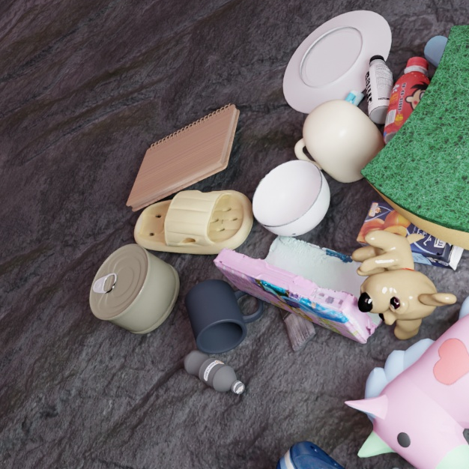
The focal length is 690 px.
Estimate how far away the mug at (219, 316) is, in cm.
96.6
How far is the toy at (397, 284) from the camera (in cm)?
77.4
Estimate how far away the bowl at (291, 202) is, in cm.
98.3
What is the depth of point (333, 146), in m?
0.931
